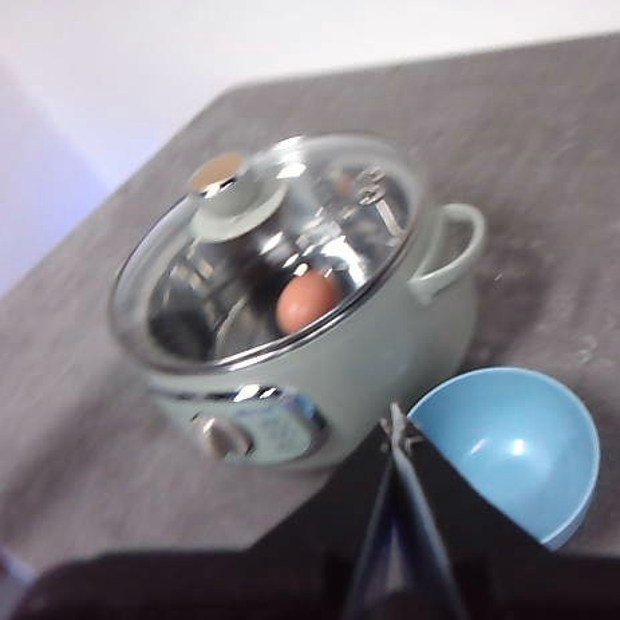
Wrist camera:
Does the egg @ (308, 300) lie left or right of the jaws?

Left

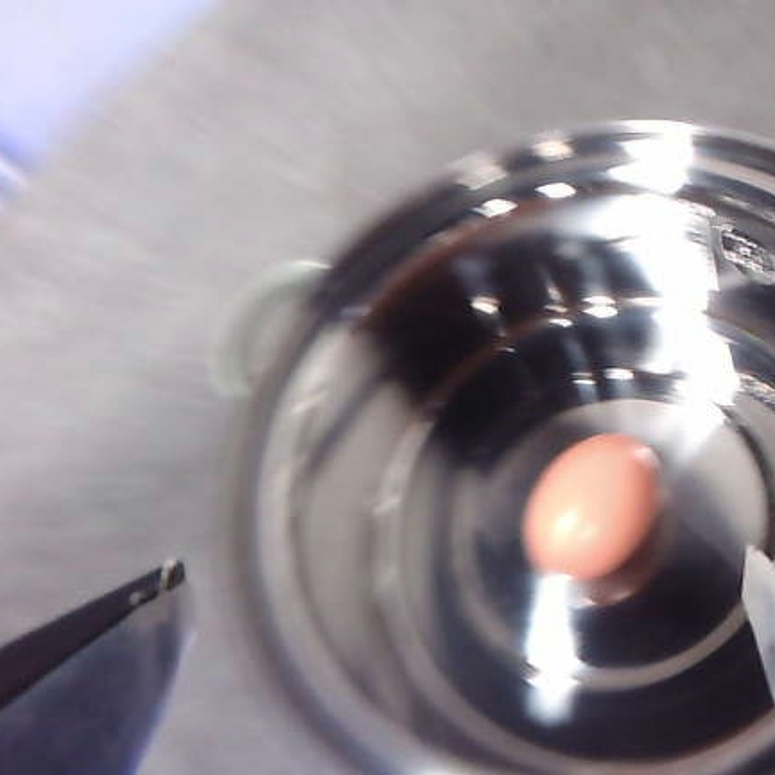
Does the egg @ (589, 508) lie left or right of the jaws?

Right

